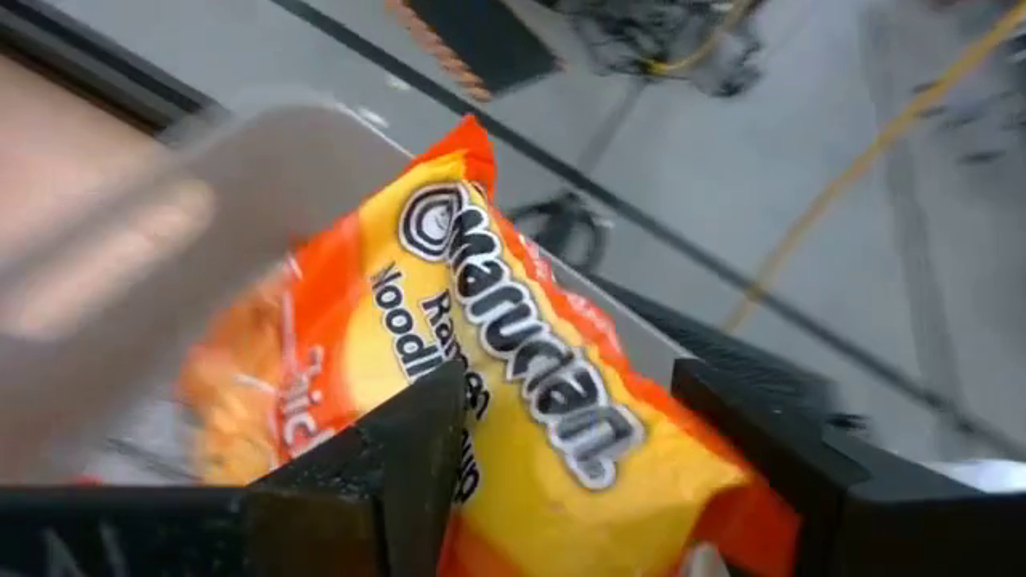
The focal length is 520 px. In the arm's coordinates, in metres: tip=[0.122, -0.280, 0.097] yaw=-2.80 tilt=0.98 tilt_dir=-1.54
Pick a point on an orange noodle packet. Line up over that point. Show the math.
Orange noodle packet: pixel (483, 369)
Where the gripper would land: (565, 378)
Gap right in the image: about -0.021 m
Gap up in the image: about -0.005 m
Image right, in the arm's axes = (cos(yaw), sin(yaw)) = (cos(-2.80), sin(-2.80)) = (-0.942, -0.335)
Image up, in the arm's axes = (-sin(yaw), cos(yaw)) = (0.335, -0.942)
Move = gap right * image right + gap up * image up = -0.021 * (-0.942, -0.335) + (-0.005) * (0.335, -0.942) = (0.018, 0.012) m
Target = tip + move = (0.122, -0.280) + (0.018, 0.012) = (0.140, -0.268) m
Distance to move = sqrt(0.018^2 + 0.012^2) = 0.022 m
Already lined up (within 0.02 m)? 0.022 >= 0.02, so no
